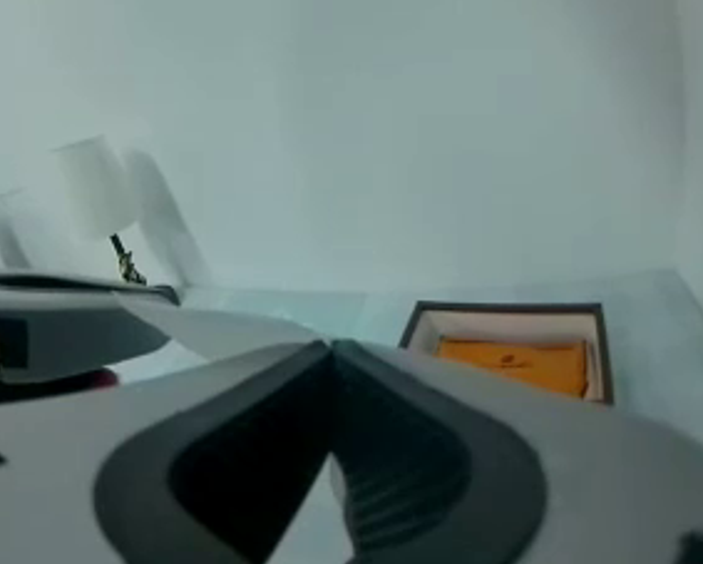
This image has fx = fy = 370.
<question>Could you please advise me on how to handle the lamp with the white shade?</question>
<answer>Hold it by its stem or base rather than the shade, and keep it steady so it doesn't tip.</answer>
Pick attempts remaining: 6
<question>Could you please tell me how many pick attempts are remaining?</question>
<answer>6 pick attempts</answer>
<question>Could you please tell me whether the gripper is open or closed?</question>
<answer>It looks closed.</answer>
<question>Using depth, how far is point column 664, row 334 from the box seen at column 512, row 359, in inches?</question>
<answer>8.6</answer>
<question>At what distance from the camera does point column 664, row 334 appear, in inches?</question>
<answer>16.1</answer>
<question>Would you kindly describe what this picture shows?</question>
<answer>A gripper with dark-edged fingers is in front of a pale surface holding an open, dark-rimmed box with an orange item inside, with a white-shaded lamp off to the left.</answer>
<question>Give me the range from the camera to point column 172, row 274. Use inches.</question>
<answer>32.6</answer>
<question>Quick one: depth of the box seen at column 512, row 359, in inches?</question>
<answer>15.1</answer>
